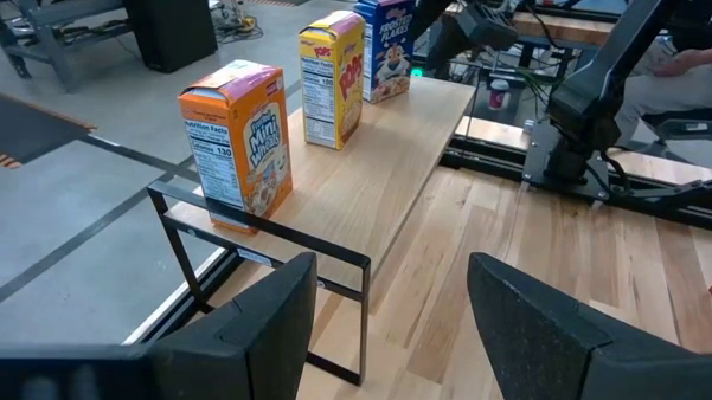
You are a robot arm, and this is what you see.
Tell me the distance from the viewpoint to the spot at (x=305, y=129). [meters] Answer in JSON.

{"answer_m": 0.424}

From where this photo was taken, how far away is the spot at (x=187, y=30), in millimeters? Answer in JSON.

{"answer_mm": 3194}

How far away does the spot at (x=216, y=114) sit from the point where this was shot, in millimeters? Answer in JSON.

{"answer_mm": 251}

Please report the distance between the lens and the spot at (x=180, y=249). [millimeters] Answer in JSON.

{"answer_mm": 378}

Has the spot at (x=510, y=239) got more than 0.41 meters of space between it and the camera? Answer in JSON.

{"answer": true}

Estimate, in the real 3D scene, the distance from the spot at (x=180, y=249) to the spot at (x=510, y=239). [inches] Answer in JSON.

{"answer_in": 16.3}

